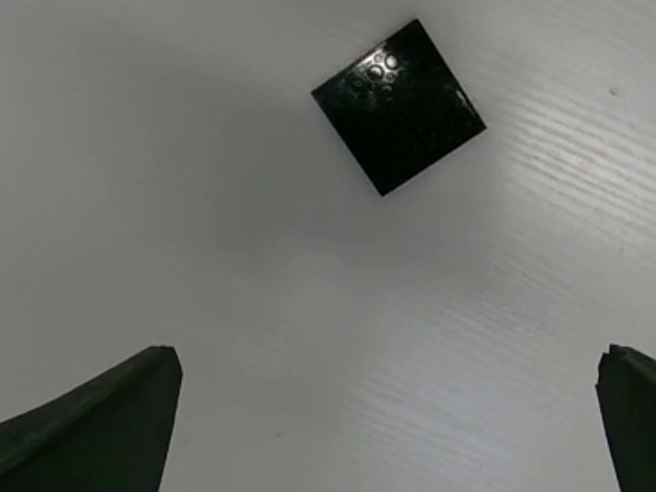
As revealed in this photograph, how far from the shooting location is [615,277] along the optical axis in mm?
272

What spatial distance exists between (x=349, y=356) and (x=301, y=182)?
0.247ft

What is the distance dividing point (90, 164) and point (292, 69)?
0.289 ft

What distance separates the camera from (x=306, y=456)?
0.31 metres

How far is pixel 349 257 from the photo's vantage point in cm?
28.4

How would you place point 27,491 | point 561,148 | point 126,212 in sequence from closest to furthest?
point 27,491
point 561,148
point 126,212

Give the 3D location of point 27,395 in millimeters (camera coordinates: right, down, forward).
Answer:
(-129, 65, 318)

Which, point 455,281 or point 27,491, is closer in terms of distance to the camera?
point 27,491

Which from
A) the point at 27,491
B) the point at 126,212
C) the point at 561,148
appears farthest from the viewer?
the point at 126,212

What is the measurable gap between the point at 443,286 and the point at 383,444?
0.08 meters

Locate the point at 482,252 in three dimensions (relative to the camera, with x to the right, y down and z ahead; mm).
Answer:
(61, 3, 276)

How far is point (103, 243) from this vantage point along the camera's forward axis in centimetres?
29.4

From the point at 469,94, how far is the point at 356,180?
0.177ft

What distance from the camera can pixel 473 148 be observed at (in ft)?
0.87

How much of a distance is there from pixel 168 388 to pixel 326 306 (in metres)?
0.15

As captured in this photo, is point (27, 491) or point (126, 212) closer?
point (27, 491)

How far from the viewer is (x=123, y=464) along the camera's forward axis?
12.1 centimetres

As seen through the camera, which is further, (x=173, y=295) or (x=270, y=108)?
(x=173, y=295)

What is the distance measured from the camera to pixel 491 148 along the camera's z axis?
0.27m

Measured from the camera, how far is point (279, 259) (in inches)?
11.31

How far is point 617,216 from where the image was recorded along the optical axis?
0.872 ft

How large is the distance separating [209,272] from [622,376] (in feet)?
0.64

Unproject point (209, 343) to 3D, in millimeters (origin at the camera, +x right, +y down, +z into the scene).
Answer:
(-49, 41, 301)
